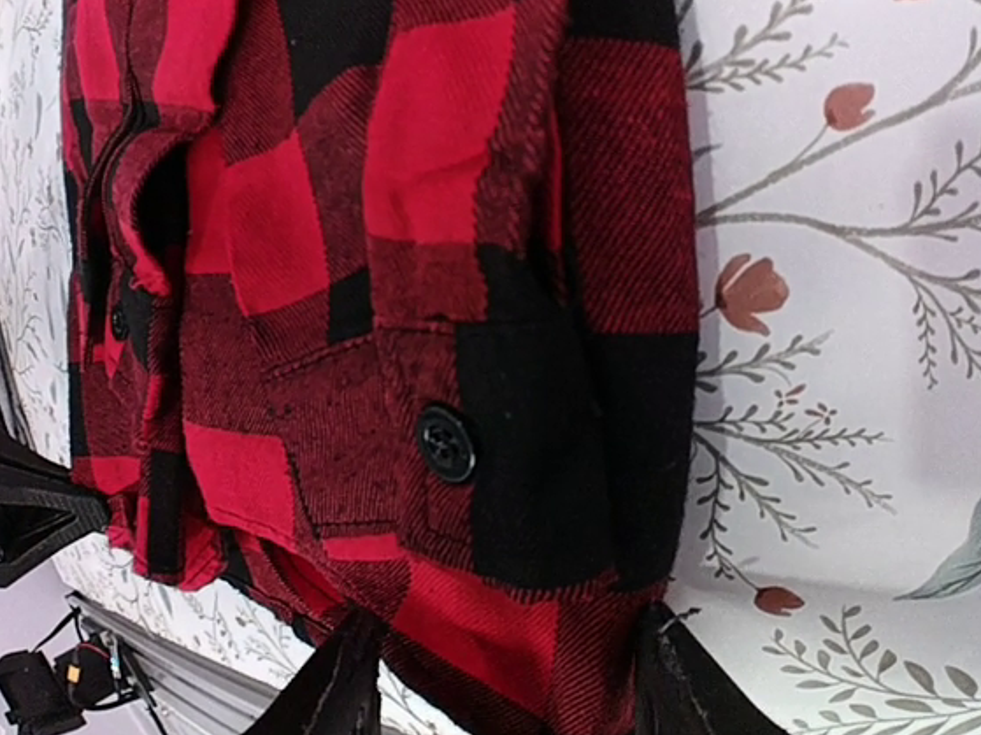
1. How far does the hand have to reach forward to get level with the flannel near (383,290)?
Estimated 2.2 cm.
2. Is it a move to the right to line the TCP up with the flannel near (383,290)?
No.
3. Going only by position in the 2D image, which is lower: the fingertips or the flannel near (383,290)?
The fingertips are lower in the 2D image.
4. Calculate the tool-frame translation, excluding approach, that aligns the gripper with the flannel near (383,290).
You'd move 1.9 cm to the left and 5.4 cm up.
